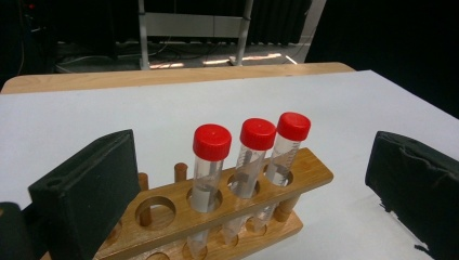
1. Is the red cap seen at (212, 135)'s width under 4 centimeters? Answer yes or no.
Yes
